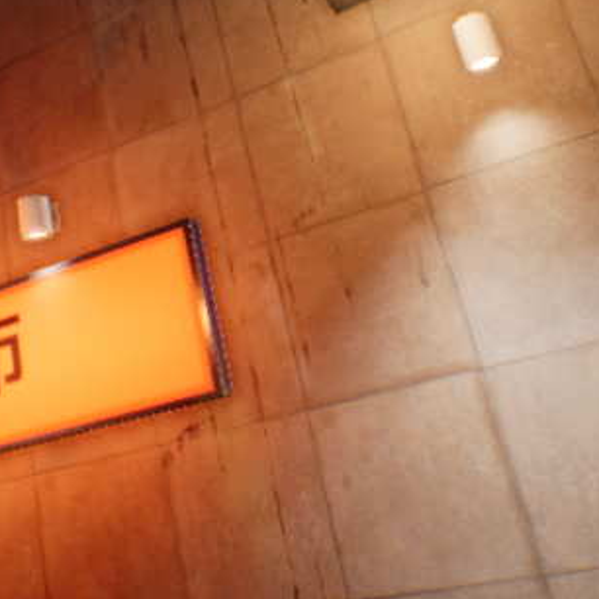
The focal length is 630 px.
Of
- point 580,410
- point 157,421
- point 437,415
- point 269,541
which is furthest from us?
point 157,421

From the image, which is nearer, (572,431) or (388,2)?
(572,431)

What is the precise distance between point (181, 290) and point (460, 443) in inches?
108

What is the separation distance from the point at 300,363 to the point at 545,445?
2030mm

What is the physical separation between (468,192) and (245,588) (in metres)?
3.84

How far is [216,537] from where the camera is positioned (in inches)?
230

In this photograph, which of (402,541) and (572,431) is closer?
(572,431)

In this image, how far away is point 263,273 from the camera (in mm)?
5767

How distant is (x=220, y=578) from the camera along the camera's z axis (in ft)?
19.1

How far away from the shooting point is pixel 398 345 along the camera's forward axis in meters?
5.31

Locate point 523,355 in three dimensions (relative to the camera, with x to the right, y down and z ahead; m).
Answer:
(1.72, 0.40, 4.95)

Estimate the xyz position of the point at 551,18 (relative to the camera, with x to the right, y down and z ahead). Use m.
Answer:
(2.08, -2.33, 4.90)

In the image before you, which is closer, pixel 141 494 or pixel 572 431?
pixel 572 431

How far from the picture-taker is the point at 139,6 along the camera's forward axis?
21.0 ft

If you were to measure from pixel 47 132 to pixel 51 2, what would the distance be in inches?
62.1

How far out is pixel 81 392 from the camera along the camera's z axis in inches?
244

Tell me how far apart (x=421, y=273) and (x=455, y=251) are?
12.8 inches

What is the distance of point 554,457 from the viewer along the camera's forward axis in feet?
16.0

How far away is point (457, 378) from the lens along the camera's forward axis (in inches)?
202

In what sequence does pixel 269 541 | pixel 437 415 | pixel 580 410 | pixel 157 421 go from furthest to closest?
pixel 157 421 → pixel 269 541 → pixel 437 415 → pixel 580 410

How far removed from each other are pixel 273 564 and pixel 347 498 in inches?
34.8

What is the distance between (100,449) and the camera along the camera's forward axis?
6.33 meters

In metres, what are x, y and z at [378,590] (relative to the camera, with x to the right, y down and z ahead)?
(0.62, 2.23, 5.32)
